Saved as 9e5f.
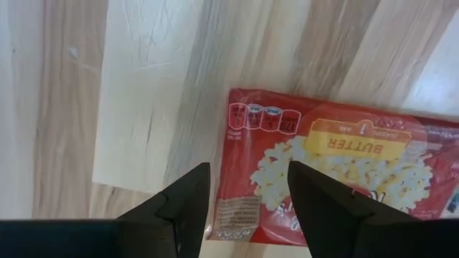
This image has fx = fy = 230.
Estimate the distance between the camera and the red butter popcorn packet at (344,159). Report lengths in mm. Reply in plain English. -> The red butter popcorn packet at (344,159) sits about 138mm away.
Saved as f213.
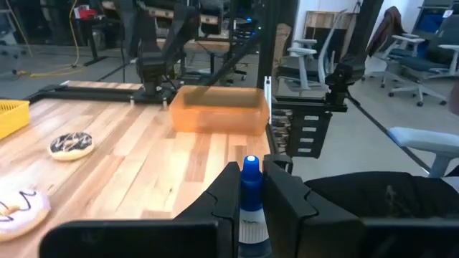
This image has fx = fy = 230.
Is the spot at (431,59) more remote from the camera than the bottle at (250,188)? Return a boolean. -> true
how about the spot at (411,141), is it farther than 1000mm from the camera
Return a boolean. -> false
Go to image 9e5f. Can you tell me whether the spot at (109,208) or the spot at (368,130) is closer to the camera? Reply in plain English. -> Closer: the spot at (368,130)
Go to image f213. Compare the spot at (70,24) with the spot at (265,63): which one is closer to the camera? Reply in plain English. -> The spot at (265,63) sits closer.
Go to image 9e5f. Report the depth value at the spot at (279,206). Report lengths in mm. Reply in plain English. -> Approximately 145mm.
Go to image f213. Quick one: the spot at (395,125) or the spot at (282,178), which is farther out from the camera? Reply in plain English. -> Looks like the spot at (395,125).
